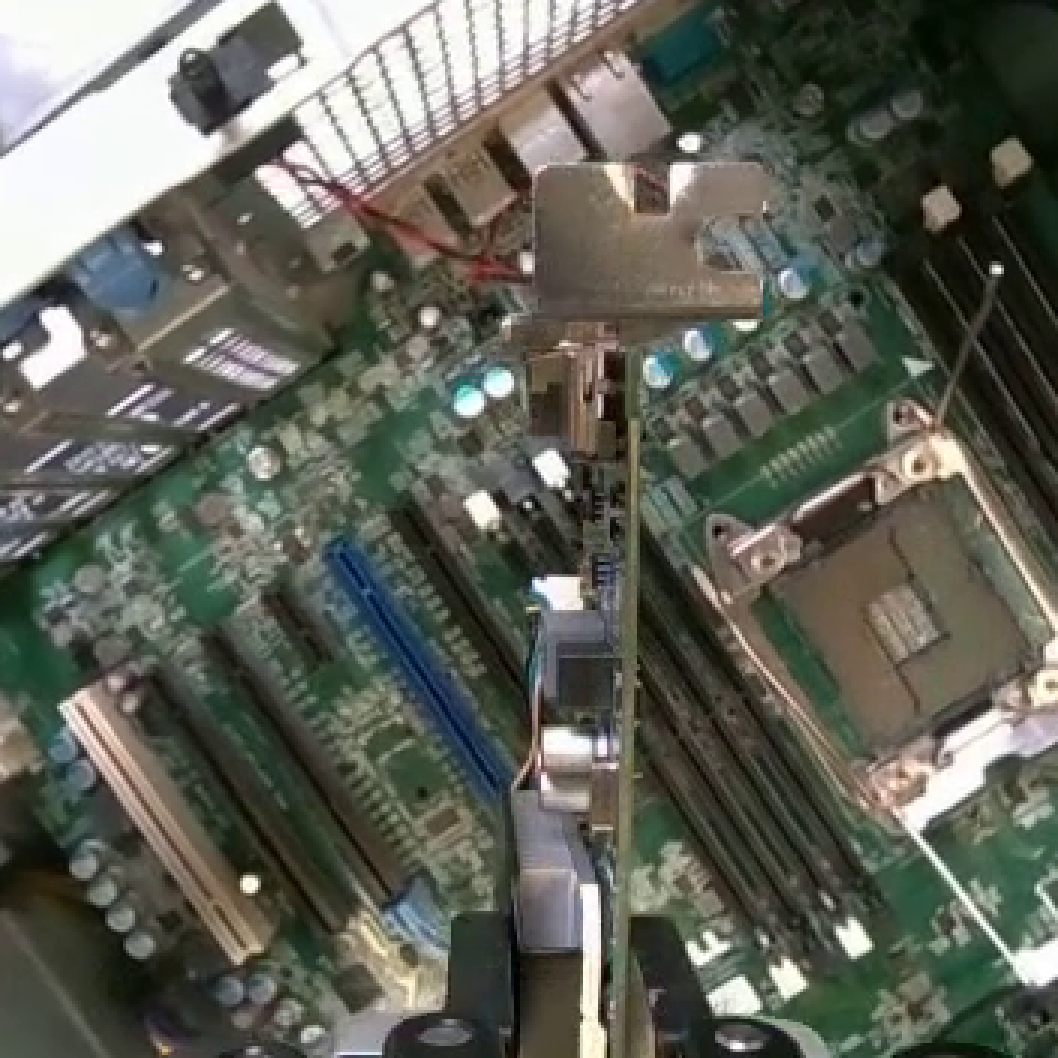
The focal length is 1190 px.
I'd like to know the width of the CPU socket. Report lengths in millimetres. 76
I'm wondering how far the CPU socket at pixel (906,626) is from the green motherboard at pixel (398,452). Report lengths in millimetres. 143
Work out how far the green motherboard is from the camera's viewpoint. Report lengths in millimetres. 317
